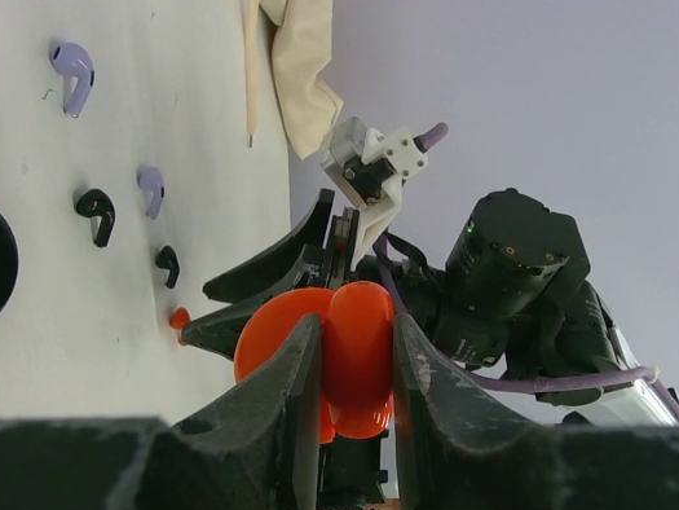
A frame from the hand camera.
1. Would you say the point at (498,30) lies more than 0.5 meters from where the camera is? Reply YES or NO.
YES.
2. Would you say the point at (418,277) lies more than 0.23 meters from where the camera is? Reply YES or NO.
YES.
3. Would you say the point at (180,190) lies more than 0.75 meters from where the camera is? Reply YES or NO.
NO.
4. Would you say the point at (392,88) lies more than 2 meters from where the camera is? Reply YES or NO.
NO.
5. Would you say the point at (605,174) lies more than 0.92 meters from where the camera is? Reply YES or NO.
NO.
